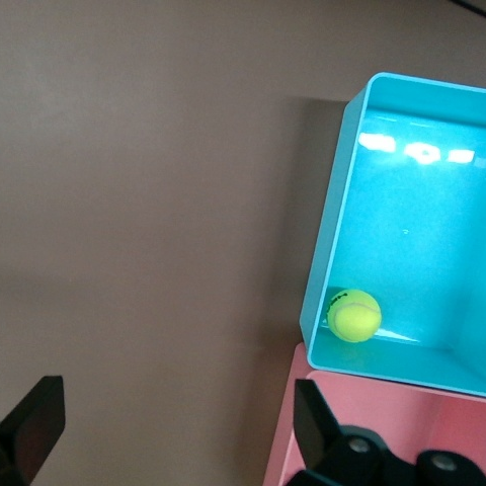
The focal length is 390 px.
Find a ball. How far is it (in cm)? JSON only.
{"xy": [353, 315], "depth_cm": 47.8}
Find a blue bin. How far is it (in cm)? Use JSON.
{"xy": [326, 254], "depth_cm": 44.7}
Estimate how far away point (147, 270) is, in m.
0.529
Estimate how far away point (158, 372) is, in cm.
55.4
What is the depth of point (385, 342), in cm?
53.4
